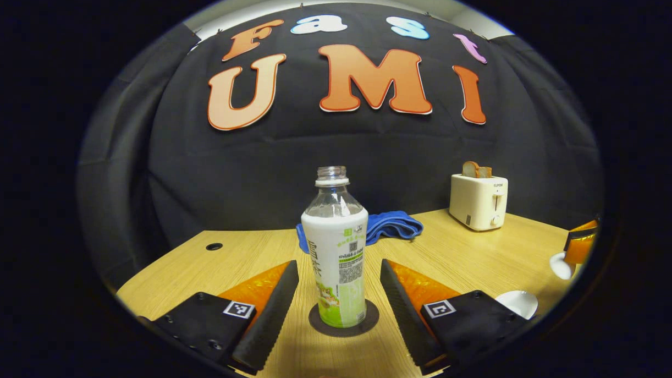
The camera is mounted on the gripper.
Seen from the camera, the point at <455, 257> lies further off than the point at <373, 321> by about 0.132 m.
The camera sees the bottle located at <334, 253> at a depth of 0.132 m.
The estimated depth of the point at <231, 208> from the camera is 0.524 m.
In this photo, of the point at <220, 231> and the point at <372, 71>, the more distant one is the point at <220, 231>.
